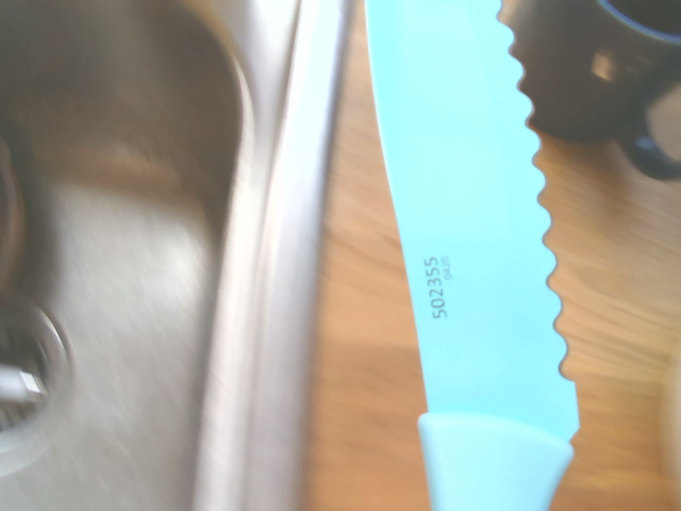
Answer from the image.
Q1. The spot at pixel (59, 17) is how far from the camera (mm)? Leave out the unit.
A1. 311

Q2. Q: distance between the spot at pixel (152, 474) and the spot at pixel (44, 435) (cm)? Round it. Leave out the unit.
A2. 5

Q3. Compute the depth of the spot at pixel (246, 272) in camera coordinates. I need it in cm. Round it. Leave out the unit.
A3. 30

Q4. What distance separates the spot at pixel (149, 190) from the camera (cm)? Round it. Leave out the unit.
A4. 30

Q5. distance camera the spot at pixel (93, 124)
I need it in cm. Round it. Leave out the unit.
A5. 30

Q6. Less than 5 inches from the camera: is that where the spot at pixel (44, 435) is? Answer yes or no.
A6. no

